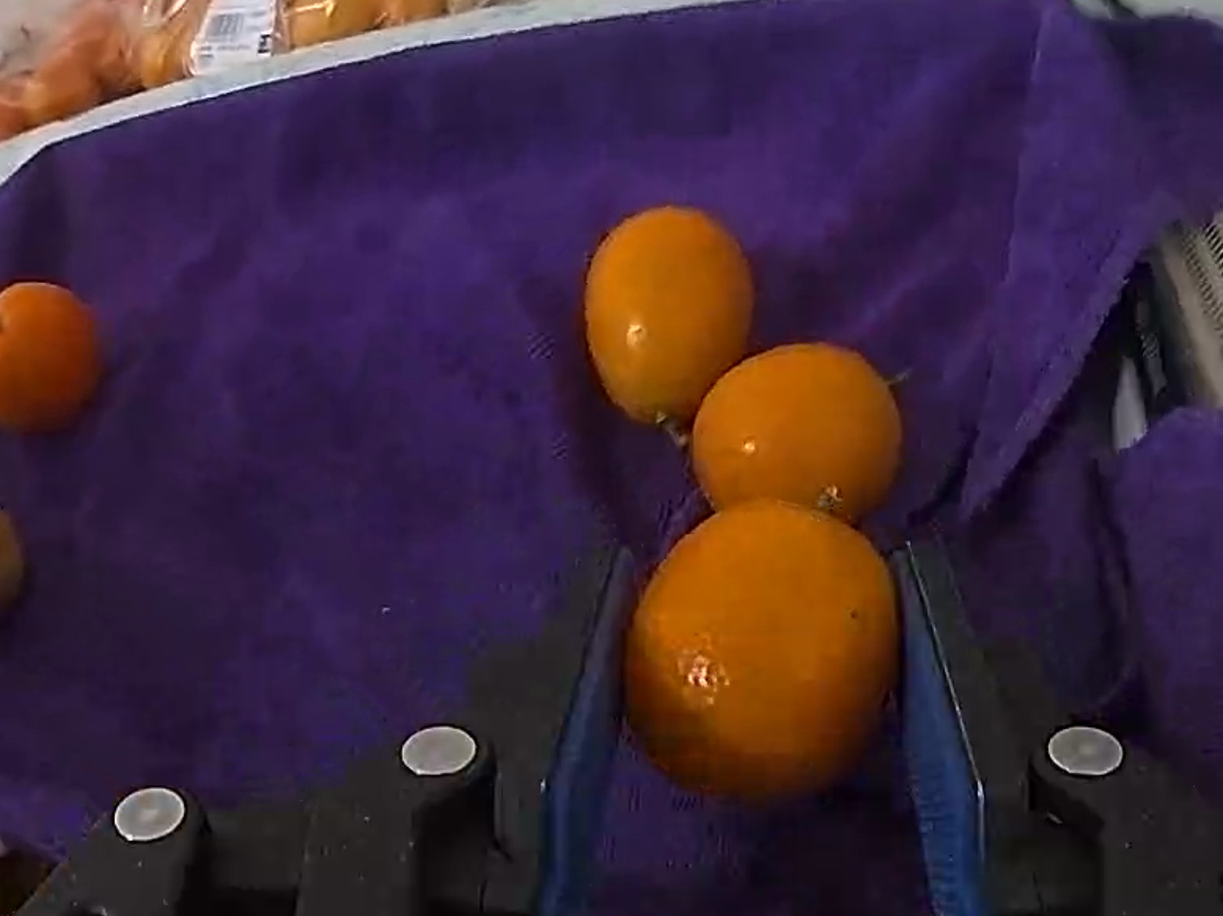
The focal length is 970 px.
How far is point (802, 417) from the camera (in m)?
0.144
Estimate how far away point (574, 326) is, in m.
0.196
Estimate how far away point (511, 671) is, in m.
0.089
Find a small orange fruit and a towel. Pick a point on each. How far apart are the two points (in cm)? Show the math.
Small orange fruit: at (667, 283), depth ≈ 17.0 cm
Towel: at (345, 454), depth ≈ 18.6 cm
Offset in the image plane ≈ 7.8 cm
Depth offset = 18.6 − 17.0 = 1.6 cm
Straight-line distance = √(offset in the image plane² + depth offset²) = √(7.8² + 1.6²) = 8.0 cm
